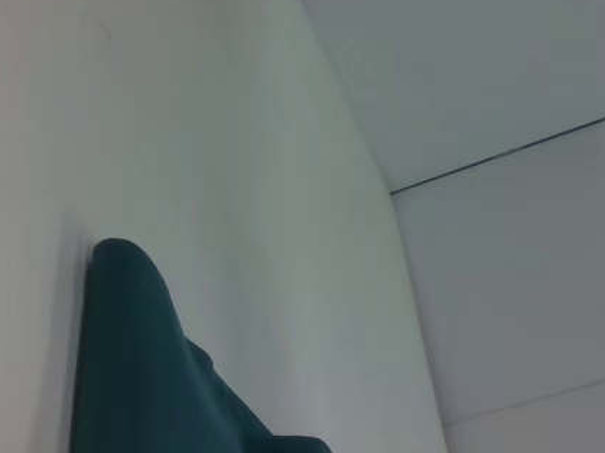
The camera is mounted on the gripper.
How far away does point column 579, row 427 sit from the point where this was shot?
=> The depth is 1028 mm.
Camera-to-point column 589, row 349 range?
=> Roughly 1080 mm from the viewpoint.
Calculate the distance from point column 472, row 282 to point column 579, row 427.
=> I'd say 244 mm.
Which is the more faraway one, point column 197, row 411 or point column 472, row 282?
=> The farther one is point column 472, row 282.
